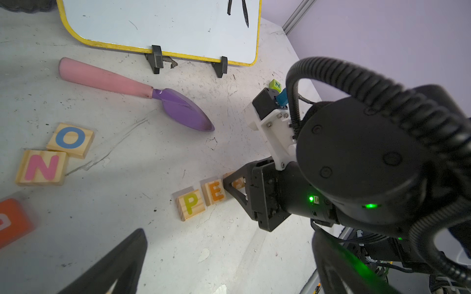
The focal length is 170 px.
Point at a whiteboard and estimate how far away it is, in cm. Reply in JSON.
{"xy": [193, 30], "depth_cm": 30.0}
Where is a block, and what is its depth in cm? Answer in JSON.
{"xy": [71, 140], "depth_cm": 17.7}
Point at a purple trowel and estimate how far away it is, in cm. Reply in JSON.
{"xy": [76, 71], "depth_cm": 19.9}
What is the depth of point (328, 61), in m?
0.07
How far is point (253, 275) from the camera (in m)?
0.24
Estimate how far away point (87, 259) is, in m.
0.16
